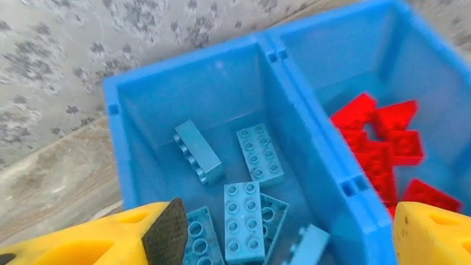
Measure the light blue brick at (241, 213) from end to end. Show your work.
True size ≈ 6.6 cm
Opposite edges: (239, 183), (245, 262)
Size in pixels = √((245 - 239)² + (262 - 183)²) = 79 px
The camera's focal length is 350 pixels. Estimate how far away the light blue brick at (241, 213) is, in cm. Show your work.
Depth = focal length × true size / size in pixels = 350 × 6.6 / 79 = 29.2 cm
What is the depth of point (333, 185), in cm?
25.5
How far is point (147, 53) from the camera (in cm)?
41.9
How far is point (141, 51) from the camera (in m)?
0.413
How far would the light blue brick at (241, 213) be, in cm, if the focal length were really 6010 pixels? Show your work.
Depth = focal length × true size / size in pixels = 6010 × 6.6 / 79 = 502.1 cm
